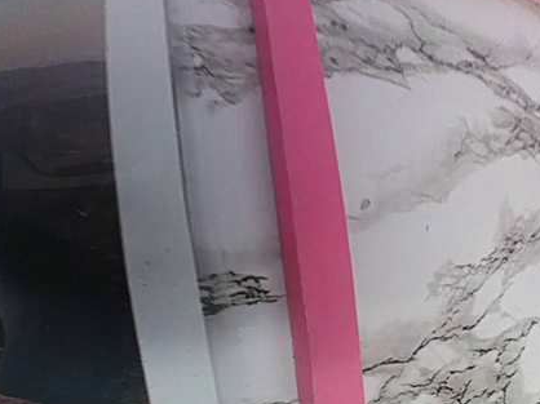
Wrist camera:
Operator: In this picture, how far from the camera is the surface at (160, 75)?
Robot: about 0.167 m
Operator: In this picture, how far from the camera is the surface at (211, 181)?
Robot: about 0.169 m
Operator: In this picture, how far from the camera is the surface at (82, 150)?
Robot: about 0.153 m
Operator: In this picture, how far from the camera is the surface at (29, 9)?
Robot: about 0.160 m
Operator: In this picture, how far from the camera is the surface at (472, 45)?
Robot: about 0.223 m
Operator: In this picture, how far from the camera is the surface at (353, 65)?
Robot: about 0.197 m
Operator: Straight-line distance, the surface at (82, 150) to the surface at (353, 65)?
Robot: about 0.126 m
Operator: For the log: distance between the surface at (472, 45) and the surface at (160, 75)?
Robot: about 0.174 m
